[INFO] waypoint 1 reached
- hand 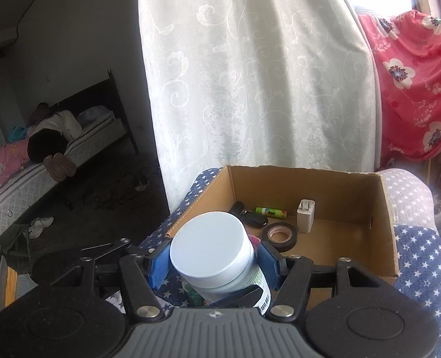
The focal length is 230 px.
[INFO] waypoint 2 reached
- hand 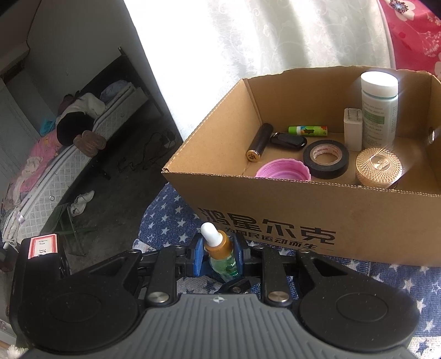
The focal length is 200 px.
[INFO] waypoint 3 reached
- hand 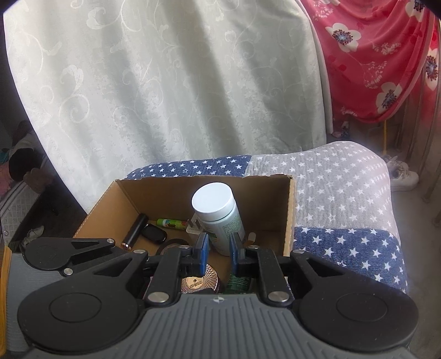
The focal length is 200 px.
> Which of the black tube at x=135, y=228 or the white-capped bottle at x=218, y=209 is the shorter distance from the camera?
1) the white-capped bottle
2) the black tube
1) the white-capped bottle
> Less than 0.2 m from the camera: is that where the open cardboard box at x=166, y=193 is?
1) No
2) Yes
1) No
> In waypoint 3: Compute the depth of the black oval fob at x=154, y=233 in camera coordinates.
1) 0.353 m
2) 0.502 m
1) 0.353 m
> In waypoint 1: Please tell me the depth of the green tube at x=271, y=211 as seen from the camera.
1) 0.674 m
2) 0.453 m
2) 0.453 m
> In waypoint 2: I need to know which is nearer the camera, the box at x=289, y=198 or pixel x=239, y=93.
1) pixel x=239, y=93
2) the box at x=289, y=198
2) the box at x=289, y=198
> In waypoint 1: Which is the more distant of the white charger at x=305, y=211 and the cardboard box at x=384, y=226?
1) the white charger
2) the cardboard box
1) the white charger
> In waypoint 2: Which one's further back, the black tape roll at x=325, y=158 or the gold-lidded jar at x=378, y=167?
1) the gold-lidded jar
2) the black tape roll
2) the black tape roll
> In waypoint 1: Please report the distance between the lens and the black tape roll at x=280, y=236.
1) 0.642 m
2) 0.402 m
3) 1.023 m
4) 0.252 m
2) 0.402 m
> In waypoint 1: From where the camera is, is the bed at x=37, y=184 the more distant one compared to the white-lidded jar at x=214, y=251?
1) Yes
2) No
1) Yes
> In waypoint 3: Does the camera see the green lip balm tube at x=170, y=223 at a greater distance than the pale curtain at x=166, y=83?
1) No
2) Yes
1) No
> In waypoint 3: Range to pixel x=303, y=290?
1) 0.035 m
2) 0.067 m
2) 0.067 m
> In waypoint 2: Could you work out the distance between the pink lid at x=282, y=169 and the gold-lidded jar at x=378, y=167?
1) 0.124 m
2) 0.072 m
1) 0.124 m
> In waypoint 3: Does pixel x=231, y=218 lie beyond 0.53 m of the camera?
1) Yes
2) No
2) No
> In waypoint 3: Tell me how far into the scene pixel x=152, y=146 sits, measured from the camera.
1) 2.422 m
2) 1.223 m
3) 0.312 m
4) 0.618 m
4) 0.618 m
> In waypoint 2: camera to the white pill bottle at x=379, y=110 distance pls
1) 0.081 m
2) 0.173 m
2) 0.173 m
